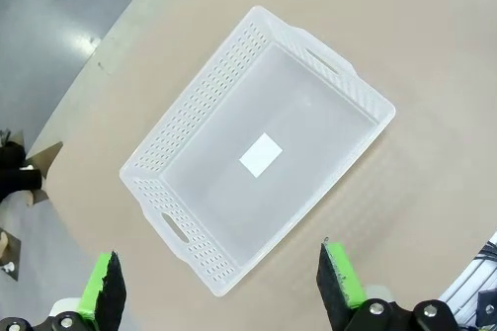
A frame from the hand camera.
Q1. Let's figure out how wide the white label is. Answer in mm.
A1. 34

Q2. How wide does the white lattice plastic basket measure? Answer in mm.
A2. 296

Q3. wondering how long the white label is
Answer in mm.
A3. 50

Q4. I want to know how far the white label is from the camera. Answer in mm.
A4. 467

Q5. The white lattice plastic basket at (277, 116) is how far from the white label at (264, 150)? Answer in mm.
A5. 49

